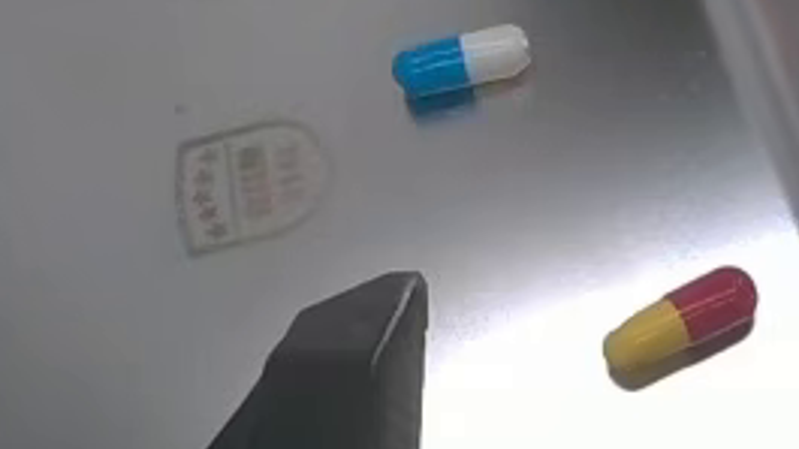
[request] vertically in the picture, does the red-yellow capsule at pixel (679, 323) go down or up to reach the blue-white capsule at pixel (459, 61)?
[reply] Up.
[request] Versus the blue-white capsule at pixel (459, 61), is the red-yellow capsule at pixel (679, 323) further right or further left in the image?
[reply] Right.
